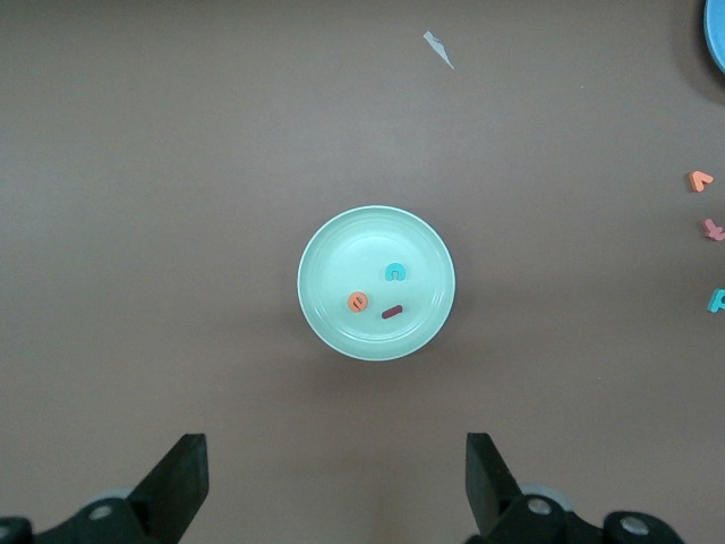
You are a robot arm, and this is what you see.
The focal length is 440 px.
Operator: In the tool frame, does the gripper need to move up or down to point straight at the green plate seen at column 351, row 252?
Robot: up
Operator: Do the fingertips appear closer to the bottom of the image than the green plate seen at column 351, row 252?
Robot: yes
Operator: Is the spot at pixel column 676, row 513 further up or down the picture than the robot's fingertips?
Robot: down
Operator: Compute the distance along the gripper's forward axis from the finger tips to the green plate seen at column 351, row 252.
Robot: 40.5 cm
